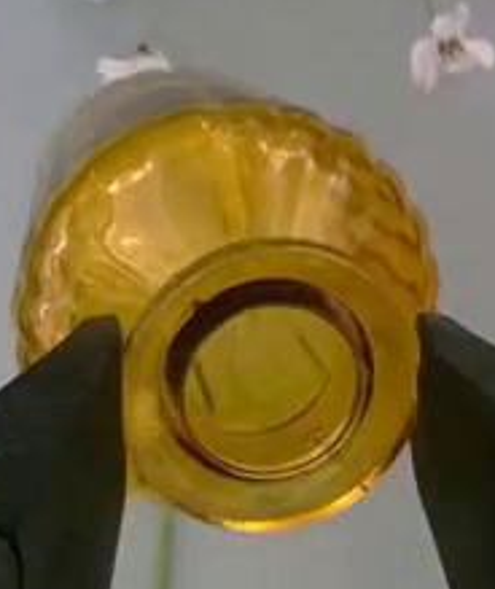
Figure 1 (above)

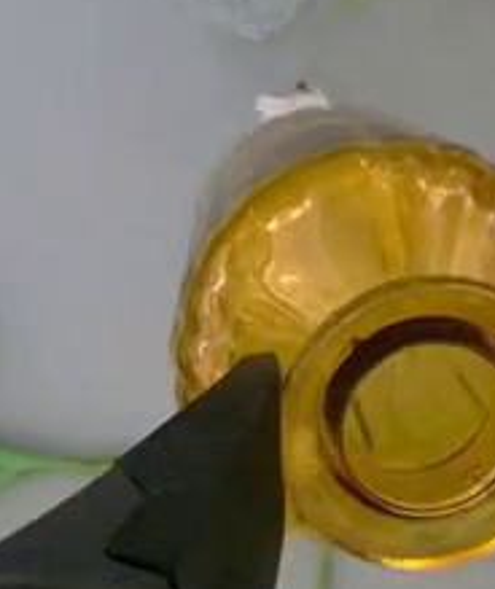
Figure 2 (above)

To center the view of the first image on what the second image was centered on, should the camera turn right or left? Left
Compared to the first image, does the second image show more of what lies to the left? Yes
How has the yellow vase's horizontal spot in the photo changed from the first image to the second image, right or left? Right
